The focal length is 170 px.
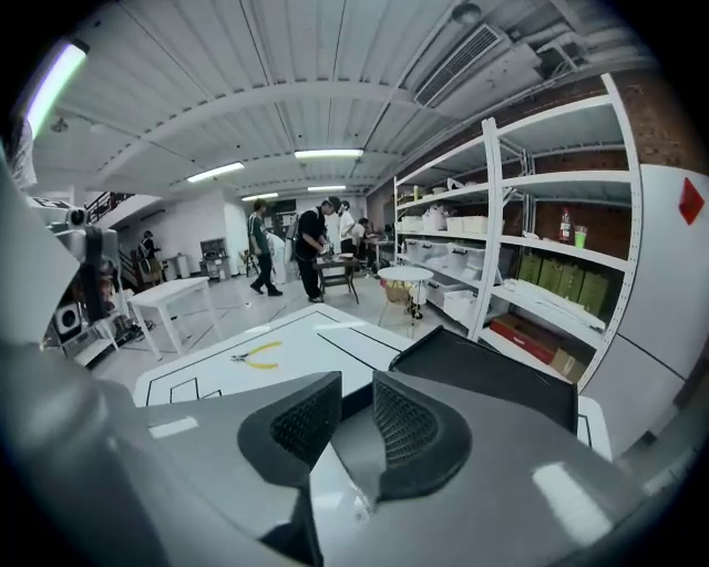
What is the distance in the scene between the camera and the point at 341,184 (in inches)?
191.36

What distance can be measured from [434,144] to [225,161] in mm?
4092

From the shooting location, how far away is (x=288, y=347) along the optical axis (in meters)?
0.369

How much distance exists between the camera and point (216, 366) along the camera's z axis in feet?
0.975

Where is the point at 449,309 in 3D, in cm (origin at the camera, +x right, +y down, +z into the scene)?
(99.8, 22.9, 161.6)

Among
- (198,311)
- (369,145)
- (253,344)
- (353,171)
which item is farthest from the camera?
(353,171)

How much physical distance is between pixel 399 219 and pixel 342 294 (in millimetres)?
1758

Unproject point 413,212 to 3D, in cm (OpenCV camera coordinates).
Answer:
(109.5, -139.1, 282.9)

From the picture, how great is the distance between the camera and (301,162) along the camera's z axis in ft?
11.201

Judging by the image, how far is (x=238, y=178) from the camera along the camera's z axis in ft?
11.636

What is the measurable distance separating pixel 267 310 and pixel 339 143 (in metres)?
3.429

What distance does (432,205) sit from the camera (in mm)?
2089

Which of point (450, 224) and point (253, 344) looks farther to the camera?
point (450, 224)

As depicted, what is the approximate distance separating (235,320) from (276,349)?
2327 millimetres

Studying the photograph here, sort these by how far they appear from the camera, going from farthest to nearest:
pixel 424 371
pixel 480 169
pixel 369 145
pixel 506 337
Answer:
pixel 369 145 → pixel 480 169 → pixel 506 337 → pixel 424 371

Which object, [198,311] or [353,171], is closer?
[198,311]

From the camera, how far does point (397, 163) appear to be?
3.622 metres

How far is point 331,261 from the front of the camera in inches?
87.76

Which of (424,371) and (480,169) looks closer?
(424,371)

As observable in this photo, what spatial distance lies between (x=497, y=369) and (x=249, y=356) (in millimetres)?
472

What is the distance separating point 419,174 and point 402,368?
261.8cm

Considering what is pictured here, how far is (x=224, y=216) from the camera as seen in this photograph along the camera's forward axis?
398.8 centimetres

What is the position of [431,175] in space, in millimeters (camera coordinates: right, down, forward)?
(1123, -1631, 2042)
